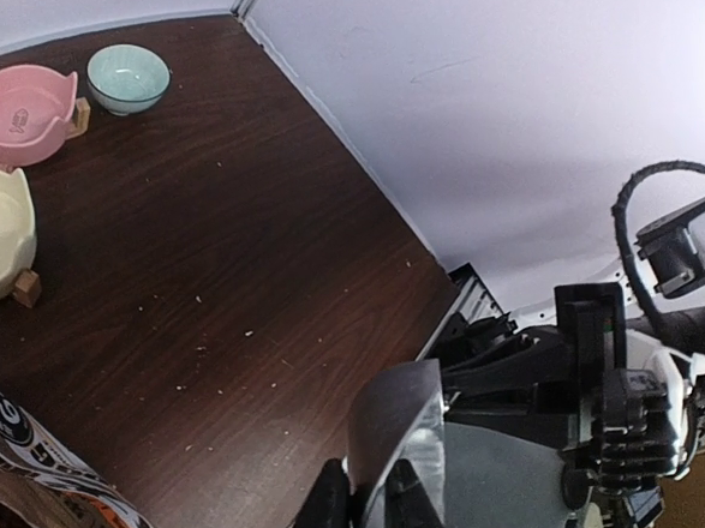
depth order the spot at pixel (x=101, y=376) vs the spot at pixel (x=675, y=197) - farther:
The spot at pixel (x=675, y=197).
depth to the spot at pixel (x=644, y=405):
93mm.
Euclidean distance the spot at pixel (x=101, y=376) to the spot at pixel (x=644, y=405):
406mm.
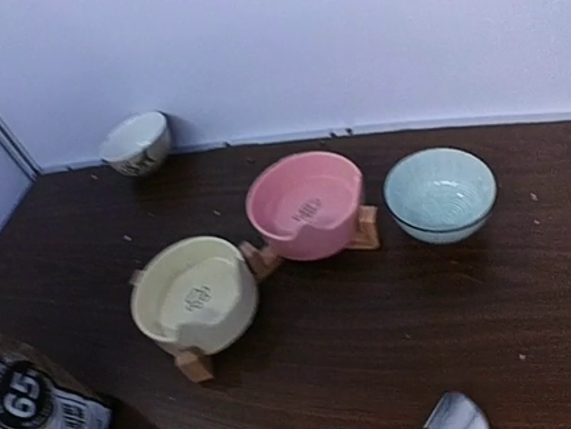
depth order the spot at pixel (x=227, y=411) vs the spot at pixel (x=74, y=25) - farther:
The spot at pixel (x=74, y=25).
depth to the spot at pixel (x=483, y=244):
425mm.
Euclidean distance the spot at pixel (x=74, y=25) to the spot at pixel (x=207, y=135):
280mm.
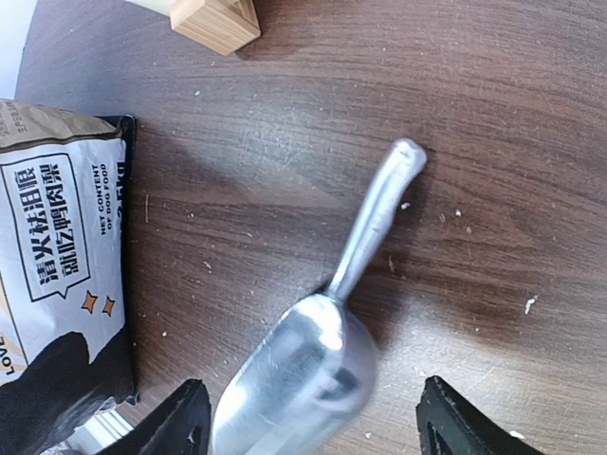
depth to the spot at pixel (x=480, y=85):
106mm.
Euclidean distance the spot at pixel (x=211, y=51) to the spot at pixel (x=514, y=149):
162mm.
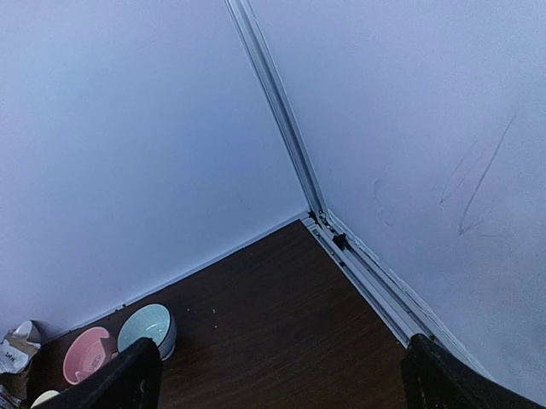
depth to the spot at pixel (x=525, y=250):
152mm.
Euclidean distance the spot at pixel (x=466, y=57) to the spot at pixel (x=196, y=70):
437mm.
